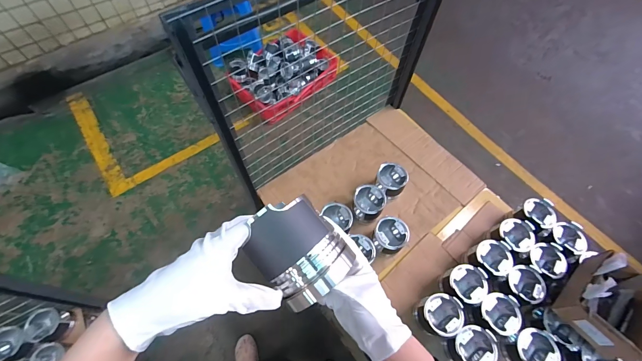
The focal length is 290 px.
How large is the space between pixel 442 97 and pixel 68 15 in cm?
252.6

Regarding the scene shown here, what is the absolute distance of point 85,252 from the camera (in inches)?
57.97

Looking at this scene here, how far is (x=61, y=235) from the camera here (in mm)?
1486

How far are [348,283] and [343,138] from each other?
847mm

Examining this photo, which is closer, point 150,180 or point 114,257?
point 114,257

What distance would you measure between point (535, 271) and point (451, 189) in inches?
13.72

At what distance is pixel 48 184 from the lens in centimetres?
160.4

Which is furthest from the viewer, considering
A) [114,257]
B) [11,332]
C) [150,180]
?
[150,180]

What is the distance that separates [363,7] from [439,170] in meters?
0.631

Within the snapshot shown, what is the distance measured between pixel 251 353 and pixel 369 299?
1131mm

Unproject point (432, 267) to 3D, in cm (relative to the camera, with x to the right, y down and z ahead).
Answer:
(34.3, 26.9, 90.8)

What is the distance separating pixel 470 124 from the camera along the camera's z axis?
6.338 feet

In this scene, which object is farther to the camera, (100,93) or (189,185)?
(100,93)

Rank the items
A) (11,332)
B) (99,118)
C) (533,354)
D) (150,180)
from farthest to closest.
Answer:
(99,118), (150,180), (11,332), (533,354)

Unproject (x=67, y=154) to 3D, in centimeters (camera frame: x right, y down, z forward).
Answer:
(-147.9, -15.0, 172.0)

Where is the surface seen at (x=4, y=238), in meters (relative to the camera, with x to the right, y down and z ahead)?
(-1.593, 0.291, 1.479)

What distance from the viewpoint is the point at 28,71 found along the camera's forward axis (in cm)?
198.1

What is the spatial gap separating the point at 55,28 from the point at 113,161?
3.537 feet

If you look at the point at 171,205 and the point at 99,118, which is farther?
the point at 99,118

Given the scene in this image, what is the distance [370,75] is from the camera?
38.30 inches

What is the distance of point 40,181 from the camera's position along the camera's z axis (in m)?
1.607

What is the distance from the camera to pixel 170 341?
1209mm

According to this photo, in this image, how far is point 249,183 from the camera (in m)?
0.903
